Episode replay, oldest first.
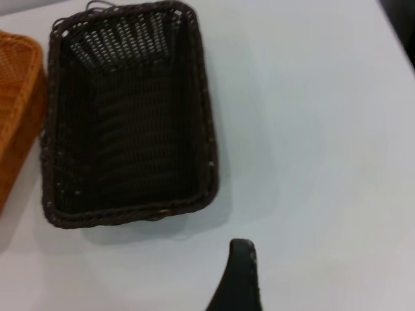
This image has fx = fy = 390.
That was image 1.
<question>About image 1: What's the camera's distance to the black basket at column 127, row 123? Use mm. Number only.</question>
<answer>592</answer>
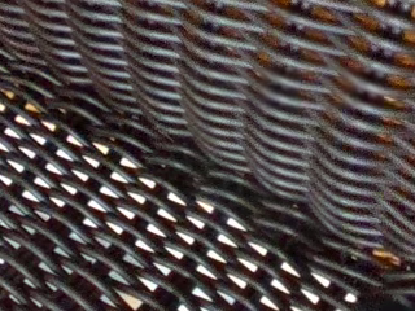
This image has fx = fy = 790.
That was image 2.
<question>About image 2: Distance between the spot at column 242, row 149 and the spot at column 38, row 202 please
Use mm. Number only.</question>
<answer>73</answer>
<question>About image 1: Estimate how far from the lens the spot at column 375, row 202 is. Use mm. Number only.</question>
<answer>487</answer>
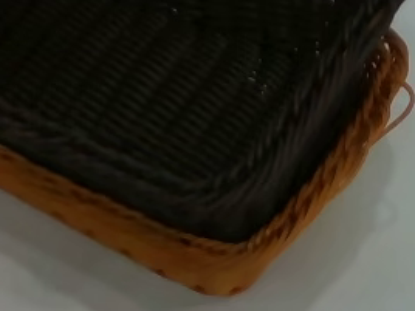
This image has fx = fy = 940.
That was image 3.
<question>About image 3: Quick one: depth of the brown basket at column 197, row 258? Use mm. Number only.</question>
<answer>472</answer>
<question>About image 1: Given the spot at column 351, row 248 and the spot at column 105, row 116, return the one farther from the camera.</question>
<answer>spot at column 105, row 116</answer>
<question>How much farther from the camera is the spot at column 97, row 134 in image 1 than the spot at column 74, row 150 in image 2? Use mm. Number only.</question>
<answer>300</answer>
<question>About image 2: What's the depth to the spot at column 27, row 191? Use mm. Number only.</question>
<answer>274</answer>
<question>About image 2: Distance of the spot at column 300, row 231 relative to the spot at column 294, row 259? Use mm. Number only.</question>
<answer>11</answer>
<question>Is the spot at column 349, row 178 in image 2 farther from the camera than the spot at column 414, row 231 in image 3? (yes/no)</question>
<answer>no</answer>
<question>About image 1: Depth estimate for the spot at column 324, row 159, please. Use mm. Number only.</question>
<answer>520</answer>
